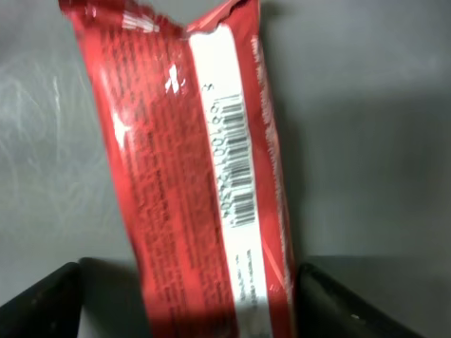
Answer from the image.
**Check whether the end effector's approach axis comes within 1 inch of the red pack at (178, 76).
[A] Yes
[B] No**
[B] No

**With respect to the gripper, is the barcode at (238, 215) located on the left or on the right?
[A] left
[B] right**
[B] right

**How far to go forward till I'm level with the red pack?**
0.3 inches

